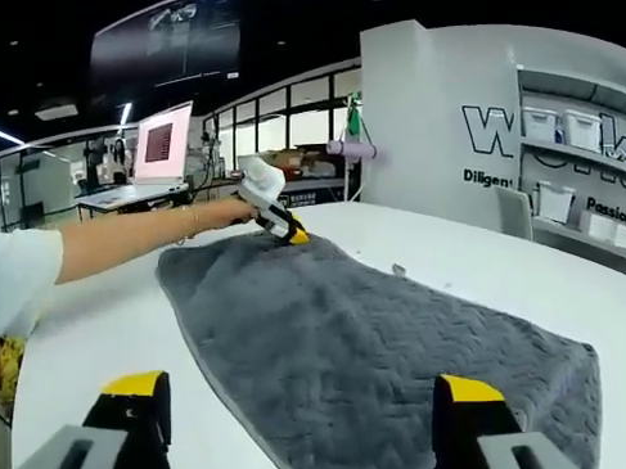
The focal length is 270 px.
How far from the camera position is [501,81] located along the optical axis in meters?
1.754

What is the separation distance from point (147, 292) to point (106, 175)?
3268mm

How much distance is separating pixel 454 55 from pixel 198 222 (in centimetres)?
282.7

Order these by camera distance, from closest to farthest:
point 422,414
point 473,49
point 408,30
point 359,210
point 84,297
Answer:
1. point 422,414
2. point 84,297
3. point 359,210
4. point 473,49
5. point 408,30

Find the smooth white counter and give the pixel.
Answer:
(559,271)

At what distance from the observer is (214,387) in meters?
0.200

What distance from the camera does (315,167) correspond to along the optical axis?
2802mm

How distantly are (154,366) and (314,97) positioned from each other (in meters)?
4.362

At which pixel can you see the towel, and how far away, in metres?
(392, 368), 0.223 metres

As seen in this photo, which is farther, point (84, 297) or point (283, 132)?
point (283, 132)

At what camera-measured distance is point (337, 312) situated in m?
0.317

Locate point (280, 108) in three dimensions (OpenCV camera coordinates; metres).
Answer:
(-0.557, -2.275, 4.489)

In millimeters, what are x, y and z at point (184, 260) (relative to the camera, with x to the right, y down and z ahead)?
(-244, 47, 473)

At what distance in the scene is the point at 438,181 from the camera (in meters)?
2.437

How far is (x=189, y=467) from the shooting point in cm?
12.0

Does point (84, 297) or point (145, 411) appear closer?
point (145, 411)

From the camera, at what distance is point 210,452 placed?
0.446ft

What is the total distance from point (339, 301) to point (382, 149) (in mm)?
2706

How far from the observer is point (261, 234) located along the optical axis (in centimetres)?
63.4
